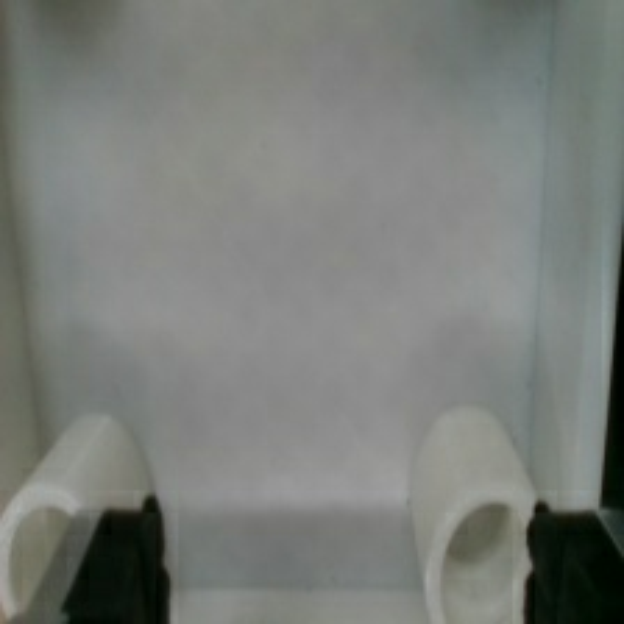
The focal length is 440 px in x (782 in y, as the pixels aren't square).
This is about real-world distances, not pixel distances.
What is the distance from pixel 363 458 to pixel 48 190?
0.343 ft

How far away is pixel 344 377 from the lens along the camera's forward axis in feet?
0.443

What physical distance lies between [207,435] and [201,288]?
1.06 inches

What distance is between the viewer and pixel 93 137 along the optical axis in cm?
12.7

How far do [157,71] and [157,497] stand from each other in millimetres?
75

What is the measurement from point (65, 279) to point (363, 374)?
0.091 meters

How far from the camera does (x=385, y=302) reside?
0.429 feet

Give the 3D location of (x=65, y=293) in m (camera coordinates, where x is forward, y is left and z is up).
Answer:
(0.134, 0.076, 0.002)

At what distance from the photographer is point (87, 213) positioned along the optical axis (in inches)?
5.12

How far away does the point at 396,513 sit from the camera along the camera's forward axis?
0.142 meters

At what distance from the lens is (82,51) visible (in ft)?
0.405

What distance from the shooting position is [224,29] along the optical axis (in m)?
0.121

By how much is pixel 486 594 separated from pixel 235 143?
0.109 metres

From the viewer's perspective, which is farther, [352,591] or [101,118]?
[352,591]

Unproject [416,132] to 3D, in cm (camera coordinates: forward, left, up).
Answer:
(12.3, -2.8, 2.8)

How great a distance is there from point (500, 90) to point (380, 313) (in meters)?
0.048

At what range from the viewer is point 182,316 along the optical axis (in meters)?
0.133

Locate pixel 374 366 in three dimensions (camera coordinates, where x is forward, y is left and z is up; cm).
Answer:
(13.4, -1.8, -1.0)

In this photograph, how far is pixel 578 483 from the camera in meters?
0.124
